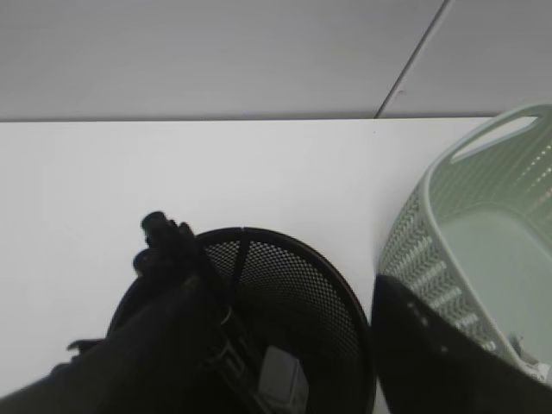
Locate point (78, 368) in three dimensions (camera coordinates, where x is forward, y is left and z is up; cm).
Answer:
(7.4, 3.4, -3.0)

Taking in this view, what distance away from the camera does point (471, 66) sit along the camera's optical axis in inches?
11.72

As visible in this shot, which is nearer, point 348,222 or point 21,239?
point 21,239

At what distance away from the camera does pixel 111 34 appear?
21.7cm

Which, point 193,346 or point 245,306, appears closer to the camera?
point 193,346

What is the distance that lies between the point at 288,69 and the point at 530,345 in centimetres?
22.0

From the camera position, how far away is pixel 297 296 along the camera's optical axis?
0.152m

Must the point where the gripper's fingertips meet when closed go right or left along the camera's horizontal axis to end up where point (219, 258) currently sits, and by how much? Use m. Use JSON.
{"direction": "left", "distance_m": 0.022}

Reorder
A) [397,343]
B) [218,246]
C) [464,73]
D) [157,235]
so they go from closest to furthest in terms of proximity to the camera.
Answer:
[397,343], [157,235], [218,246], [464,73]

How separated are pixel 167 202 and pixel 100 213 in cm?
3.7

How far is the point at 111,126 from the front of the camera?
0.270m

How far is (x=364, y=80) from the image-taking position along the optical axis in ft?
0.941

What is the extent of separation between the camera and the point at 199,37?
0.229 metres

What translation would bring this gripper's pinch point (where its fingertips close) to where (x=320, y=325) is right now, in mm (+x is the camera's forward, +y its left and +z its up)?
(28, -13, -11)

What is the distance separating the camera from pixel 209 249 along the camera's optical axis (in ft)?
0.475

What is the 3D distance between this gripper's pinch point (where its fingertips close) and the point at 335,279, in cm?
3.0

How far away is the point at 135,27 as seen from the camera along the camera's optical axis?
216 mm

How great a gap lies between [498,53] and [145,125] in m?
0.241

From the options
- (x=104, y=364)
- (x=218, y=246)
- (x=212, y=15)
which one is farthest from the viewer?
(x=212, y=15)

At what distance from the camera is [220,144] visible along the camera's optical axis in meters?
0.279

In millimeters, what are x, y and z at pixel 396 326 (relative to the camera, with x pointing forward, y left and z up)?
(98, -28, -31)

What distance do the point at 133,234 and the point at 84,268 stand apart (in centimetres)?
3.0

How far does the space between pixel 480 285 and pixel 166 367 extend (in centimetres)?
23.4

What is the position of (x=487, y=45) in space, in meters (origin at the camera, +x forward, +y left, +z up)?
(0.281, -0.139, 0.097)

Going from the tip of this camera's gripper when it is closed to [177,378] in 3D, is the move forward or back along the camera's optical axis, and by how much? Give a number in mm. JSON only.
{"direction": "back", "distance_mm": 22}

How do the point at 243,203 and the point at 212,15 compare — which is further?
the point at 243,203

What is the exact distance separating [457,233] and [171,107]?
0.205 m
